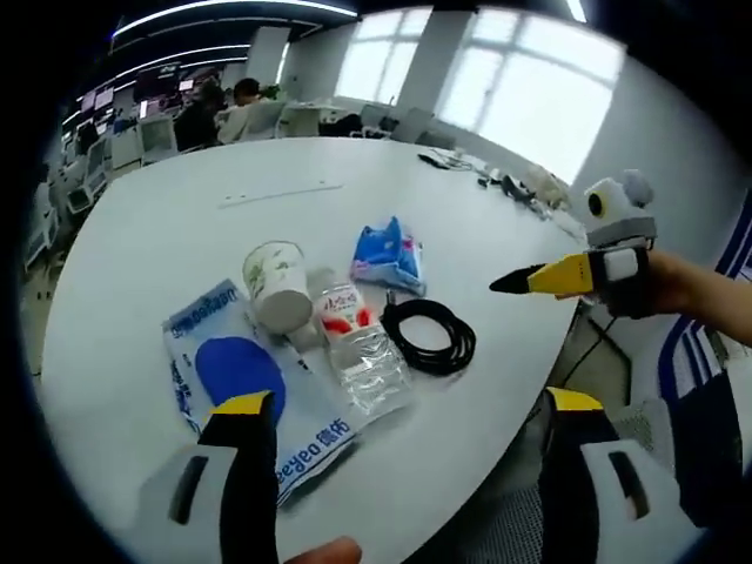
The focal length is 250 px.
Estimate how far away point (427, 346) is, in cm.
28.7
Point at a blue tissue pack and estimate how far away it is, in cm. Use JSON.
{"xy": [388, 256], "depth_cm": 35.4}
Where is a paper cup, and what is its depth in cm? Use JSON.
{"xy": [279, 286], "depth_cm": 19.8}
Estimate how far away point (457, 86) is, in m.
2.012
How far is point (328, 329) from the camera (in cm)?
21.3
